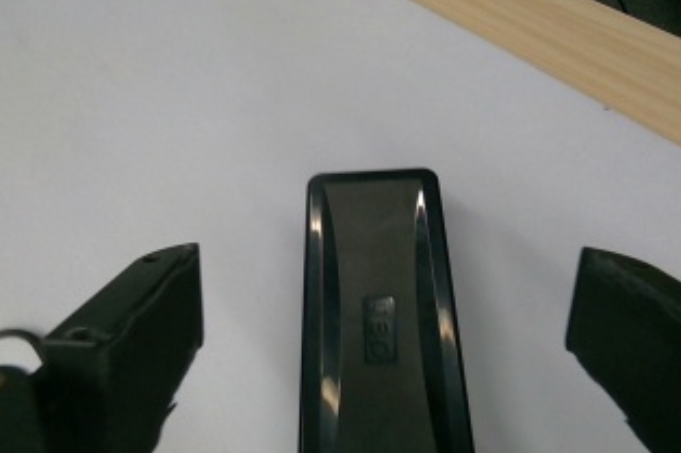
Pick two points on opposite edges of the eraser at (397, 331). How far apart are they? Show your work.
Real span ≈ 4.6 cm
Opposite edges: (304, 331), (456, 331)
Span in pixels = 456 - 304 = 152 px
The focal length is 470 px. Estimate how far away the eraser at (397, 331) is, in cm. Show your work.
Distance = focal length × real span / span in pixels = 470 × 4.6 / 152 = 14.2 cm
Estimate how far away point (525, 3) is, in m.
0.279
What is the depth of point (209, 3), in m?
0.283
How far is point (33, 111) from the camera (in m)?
0.250
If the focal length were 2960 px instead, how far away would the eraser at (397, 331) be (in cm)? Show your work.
Distance = focal length × real span / span in pixels = 2960 × 4.6 / 152 = 89.6 cm
